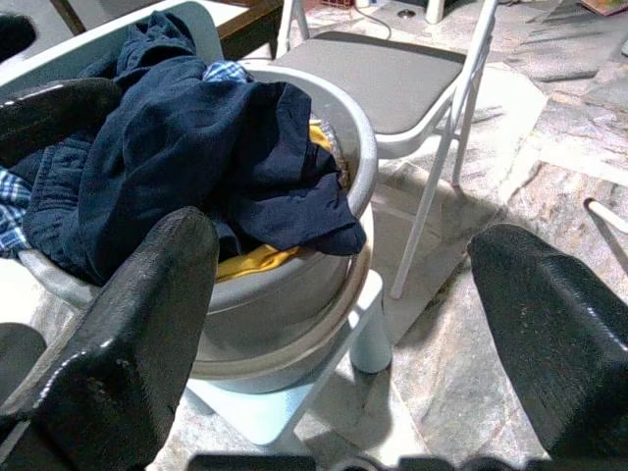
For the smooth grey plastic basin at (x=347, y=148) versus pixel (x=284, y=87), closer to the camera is pixel (x=284, y=87).
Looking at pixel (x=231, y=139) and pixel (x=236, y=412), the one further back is pixel (x=236, y=412).
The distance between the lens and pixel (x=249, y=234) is 26 cm.
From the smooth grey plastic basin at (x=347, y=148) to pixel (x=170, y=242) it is 33 cm.
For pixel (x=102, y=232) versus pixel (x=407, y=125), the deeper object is pixel (x=407, y=125).
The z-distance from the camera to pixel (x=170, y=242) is 8 cm.
